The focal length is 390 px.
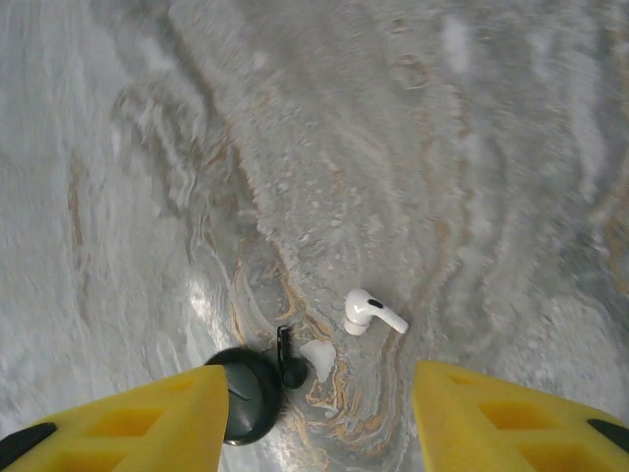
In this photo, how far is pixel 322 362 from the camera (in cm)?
20.3

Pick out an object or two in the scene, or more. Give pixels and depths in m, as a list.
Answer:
- black case (247, 394): 0.194 m
- loose white earbud (371, 311): 0.183 m

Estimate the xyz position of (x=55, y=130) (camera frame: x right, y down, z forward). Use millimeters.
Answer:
(-196, -80, 286)

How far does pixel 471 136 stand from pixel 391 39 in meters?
0.07

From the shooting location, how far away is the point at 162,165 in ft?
0.82

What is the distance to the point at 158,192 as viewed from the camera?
0.816 ft

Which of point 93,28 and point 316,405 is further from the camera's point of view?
point 93,28

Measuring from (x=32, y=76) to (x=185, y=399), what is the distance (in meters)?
0.34

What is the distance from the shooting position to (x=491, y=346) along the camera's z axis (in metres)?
0.18

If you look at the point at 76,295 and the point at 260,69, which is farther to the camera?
the point at 76,295

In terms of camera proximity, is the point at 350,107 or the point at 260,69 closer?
the point at 350,107

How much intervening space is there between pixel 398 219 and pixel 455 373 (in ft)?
0.40

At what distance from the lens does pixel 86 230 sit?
26.5cm

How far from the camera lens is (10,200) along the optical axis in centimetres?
29.3

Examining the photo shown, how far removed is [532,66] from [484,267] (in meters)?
0.10

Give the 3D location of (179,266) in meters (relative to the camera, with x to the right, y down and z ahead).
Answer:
(-0.085, 0.019, 0.238)

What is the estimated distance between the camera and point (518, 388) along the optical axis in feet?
0.24

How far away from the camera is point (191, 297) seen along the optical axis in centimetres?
23.3
